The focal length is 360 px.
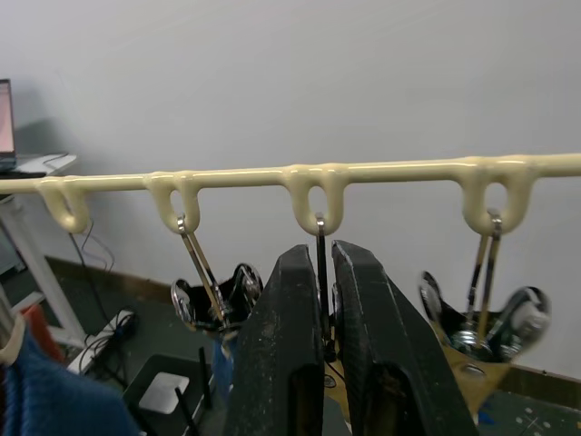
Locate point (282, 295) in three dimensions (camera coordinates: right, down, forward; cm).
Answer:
(-0.2, 1.7, 7.2)

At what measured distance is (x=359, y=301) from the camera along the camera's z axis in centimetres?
7.0

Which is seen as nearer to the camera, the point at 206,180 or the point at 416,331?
the point at 416,331

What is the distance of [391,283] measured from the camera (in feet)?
0.249

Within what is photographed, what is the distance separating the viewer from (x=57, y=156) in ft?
3.446

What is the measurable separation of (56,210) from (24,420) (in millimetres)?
110

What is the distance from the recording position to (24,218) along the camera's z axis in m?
0.962

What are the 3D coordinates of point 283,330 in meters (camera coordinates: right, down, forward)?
(-0.002, 0.021, 0.063)

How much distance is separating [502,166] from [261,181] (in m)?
0.071

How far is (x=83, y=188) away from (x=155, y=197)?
0.081 ft

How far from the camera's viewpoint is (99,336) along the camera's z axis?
1.106 m

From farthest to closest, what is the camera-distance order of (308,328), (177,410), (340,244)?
(177,410)
(340,244)
(308,328)

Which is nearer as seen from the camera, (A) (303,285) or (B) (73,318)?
(A) (303,285)

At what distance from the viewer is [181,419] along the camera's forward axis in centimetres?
87.0

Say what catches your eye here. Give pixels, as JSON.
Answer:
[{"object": "grey metal clip", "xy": [321, 272]}]

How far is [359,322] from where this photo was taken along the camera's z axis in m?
0.066

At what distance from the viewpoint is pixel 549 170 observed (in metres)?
0.101
